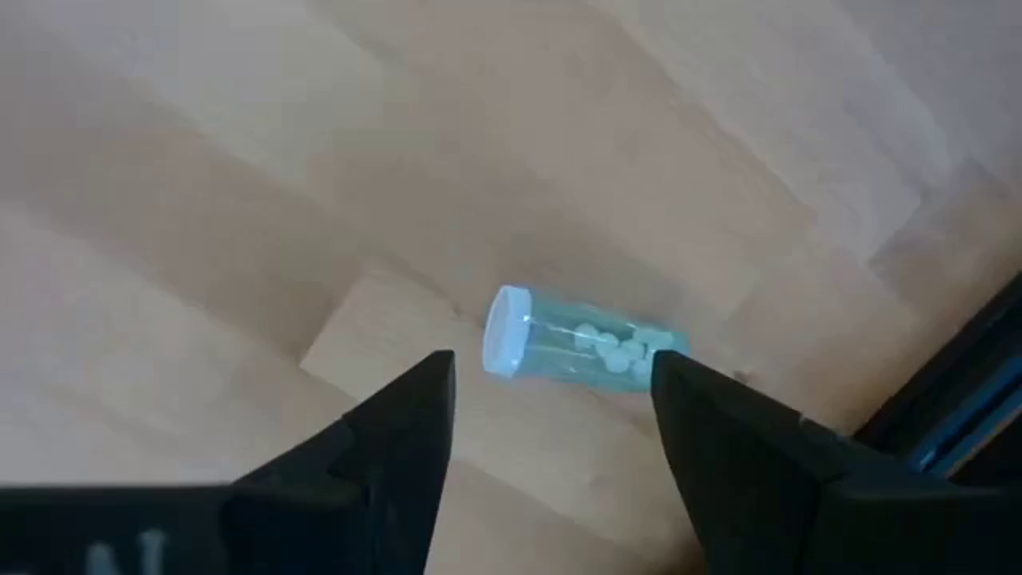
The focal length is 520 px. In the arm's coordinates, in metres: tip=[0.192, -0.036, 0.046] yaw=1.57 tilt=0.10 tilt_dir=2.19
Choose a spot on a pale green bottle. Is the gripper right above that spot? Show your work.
Pale green bottle: at (577, 344)
Going straight down, the gripper lands at: (533, 287)
Offset right in the picture ≈ 0.013 m
Offset up in the picture ≈ -0.016 m
Picture right, in the arm's axes = (cos(yaw), sin(yaw)) = (cos(1.57), sin(1.57)) = (0.001, 1.000)
Picture up, in the arm's axes = (-sin(yaw), cos(yaw)) = (-1.000, 0.001)
Move = offset right × picture right + offset up × picture up = 0.013 × (0.001, 1.000) + (-0.016) × (-1.000, 0.001) = (0.016, 0.013) m
New position = tip + move = (0.192, -0.036) + (0.016, 0.013) = (0.208, -0.023) m
Distance to move = √(0.016² + 0.013²) = 0.021 m
Lined up (within 0.02 m)? 0.021 ≥ 0.02, so no
